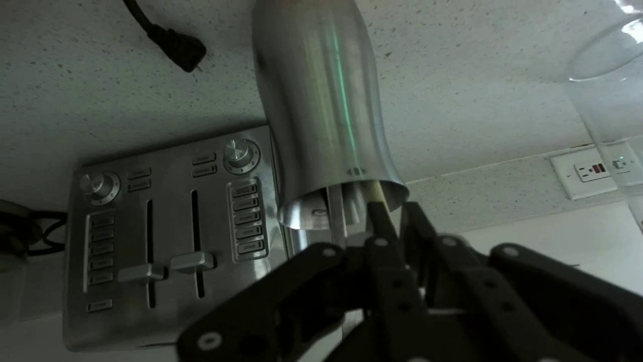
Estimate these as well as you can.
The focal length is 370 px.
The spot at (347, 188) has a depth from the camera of 0.219 meters.
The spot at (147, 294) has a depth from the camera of 0.332 meters.
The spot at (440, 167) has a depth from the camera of 0.595 meters.
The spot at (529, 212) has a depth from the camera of 0.598 meters.
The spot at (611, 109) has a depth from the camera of 0.407 meters.
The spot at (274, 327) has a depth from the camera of 0.089 meters.
